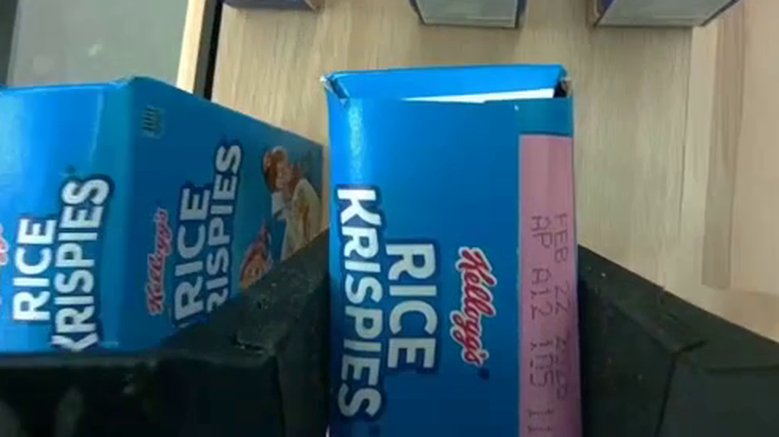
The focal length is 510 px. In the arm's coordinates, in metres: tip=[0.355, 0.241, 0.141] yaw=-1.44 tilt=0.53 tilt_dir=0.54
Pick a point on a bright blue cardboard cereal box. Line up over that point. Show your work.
Bright blue cardboard cereal box: at (453, 244)
Going straight down, the gripper lands at: (439, 246)
Error right in the image ≈ 0.007 m
Error up in the image ≈ 0.002 m
Image right, in the arm's axes = (cos(yaw), sin(yaw)) = (cos(-1.44), sin(-1.44)) = (0.130, -0.991)
Image up, in the arm's axes = (-sin(yaw), cos(yaw)) = (0.991, 0.130)
Move = error right × image right + error up × image up = 0.007 × (0.130, -0.991) + 0.002 × (0.991, 0.130) = (0.003, -0.007) m
Target = tip + move = (0.355, 0.241) + (0.003, -0.007) = (0.358, 0.234) m
Length of the move = √(0.003² + (-0.007)²) = 0.008 m
Lined up before moving (within 0.02 m)? 0.008 < 0.02, so yes
